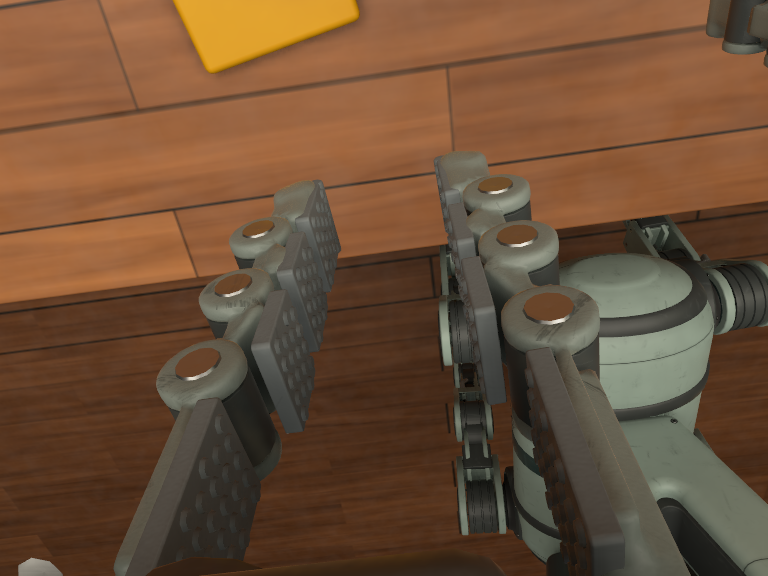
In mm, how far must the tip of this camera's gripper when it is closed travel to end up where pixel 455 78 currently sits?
379

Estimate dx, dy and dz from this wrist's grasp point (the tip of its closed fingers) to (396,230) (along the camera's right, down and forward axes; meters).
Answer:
(0.012, -0.042, 0.412)

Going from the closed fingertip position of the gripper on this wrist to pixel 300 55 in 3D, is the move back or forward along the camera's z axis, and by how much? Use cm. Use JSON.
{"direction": "forward", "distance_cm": 32.6}

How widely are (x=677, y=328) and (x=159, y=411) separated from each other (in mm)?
1404

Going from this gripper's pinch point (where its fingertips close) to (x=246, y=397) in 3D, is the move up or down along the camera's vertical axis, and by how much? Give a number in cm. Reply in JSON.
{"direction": "down", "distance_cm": 3.1}

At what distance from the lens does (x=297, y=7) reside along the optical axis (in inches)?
17.54

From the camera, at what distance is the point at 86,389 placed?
1.618m

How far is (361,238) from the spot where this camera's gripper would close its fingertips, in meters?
0.417

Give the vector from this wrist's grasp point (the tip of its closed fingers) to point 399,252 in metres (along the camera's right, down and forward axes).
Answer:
(0.037, -0.072, 1.270)

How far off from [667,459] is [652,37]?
47.0cm

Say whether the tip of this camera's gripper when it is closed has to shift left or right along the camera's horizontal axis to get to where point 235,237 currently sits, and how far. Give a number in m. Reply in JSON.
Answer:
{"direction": "left", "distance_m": 0.035}

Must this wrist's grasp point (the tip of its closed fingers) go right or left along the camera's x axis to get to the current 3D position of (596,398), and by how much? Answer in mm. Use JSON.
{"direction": "right", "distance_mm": 30}

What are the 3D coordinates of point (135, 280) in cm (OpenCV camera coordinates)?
(-24.3, -0.7, 58.2)

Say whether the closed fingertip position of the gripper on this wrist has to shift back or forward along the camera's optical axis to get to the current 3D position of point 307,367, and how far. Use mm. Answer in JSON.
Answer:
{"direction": "back", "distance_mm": 30}

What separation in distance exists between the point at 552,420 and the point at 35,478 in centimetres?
210.7

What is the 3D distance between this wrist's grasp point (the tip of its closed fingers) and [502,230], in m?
0.041

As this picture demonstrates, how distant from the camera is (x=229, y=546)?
0.291 ft

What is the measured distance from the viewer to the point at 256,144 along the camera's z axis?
0.513 meters

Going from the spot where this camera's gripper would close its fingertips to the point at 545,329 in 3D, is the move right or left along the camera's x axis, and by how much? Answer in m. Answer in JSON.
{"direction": "right", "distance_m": 0.024}

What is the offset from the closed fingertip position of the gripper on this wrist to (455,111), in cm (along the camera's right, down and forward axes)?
(6.0, -13.6, 35.3)
